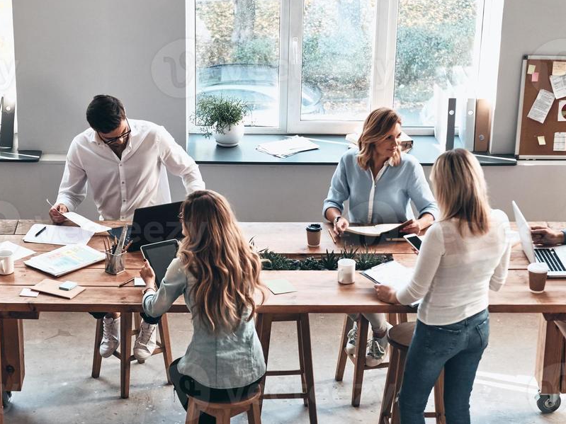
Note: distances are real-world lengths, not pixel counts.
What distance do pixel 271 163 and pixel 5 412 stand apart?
6.93ft

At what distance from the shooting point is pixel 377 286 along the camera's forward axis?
378cm

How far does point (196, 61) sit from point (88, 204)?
3.72ft

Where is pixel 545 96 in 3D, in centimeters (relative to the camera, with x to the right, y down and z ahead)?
(155, -68, 575)

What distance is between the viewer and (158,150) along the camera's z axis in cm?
474

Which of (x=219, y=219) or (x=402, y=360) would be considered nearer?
(x=219, y=219)

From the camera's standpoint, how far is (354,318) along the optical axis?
15.8 feet

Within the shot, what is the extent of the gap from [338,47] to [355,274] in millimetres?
2396

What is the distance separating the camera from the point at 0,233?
4.35 metres

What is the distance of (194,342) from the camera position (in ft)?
10.9

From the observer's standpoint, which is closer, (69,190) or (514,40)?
(69,190)

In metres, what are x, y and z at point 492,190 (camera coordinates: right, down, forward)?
(1.25, -0.13, 5.77)

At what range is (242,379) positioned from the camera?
3360mm

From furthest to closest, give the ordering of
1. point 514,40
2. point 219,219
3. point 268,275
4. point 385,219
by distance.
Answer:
point 514,40, point 385,219, point 268,275, point 219,219

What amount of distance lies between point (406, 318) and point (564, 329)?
0.92 metres

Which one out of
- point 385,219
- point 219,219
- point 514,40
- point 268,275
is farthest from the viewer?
point 514,40

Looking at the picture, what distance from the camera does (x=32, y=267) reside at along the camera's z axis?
3960 mm

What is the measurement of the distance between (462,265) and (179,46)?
2.70 m

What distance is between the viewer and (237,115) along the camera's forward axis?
229 inches

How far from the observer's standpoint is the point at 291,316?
4.49m

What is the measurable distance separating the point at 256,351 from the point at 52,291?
2.93 ft

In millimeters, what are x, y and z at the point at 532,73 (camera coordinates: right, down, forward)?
(1456, -810, 5698)
